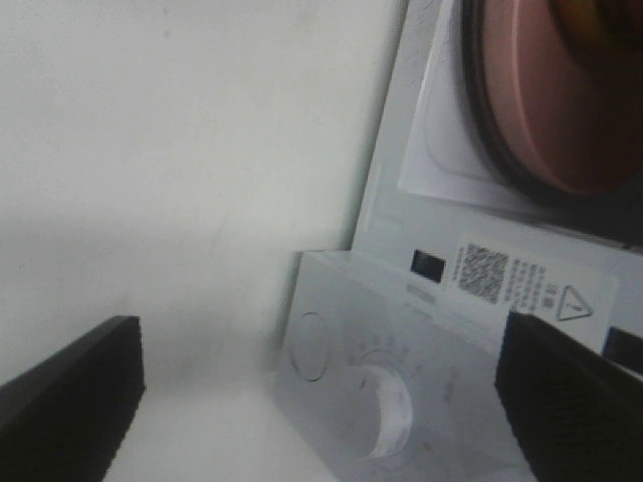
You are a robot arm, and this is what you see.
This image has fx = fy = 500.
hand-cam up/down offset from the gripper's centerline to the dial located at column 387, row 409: down: 7.3 centimeters
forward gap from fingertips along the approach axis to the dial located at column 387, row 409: 6.2 centimeters
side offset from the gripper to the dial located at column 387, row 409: right: 2.8 centimeters
